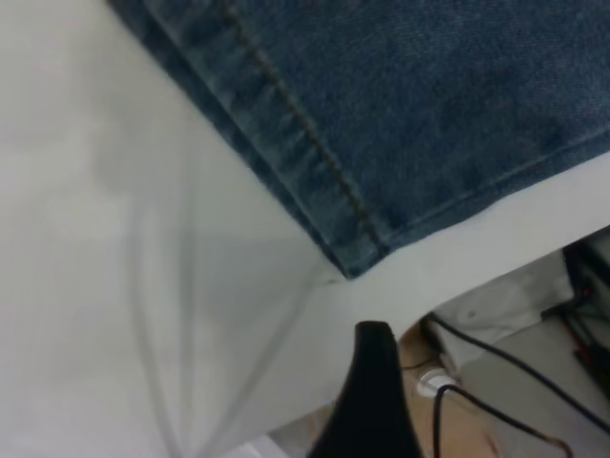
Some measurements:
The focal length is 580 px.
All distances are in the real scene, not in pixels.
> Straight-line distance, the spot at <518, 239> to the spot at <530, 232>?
6 mm
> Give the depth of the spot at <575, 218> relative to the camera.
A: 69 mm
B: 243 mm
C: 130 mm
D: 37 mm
B: 243 mm
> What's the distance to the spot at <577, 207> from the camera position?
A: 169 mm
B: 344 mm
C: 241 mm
C: 241 mm
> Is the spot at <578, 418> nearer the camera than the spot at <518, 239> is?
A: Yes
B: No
B: No
